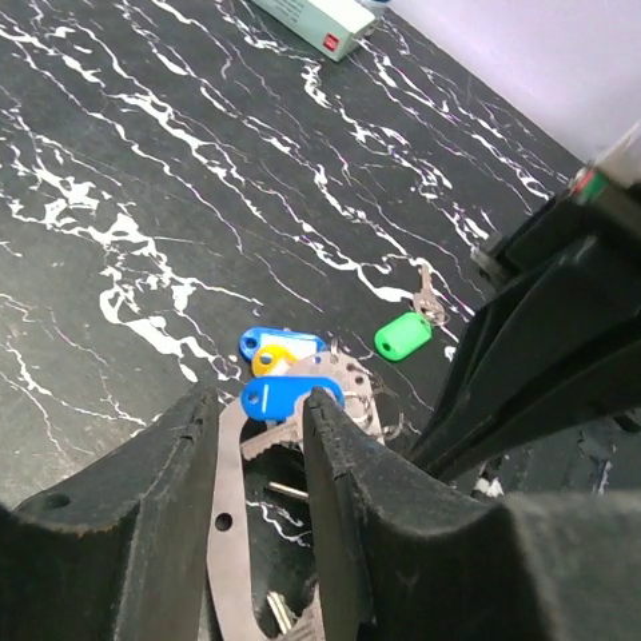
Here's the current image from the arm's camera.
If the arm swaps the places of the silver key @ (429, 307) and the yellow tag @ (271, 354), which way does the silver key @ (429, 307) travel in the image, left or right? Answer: left
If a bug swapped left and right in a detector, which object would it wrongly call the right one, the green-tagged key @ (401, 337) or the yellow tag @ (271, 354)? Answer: the yellow tag
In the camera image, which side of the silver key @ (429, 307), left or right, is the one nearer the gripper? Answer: left
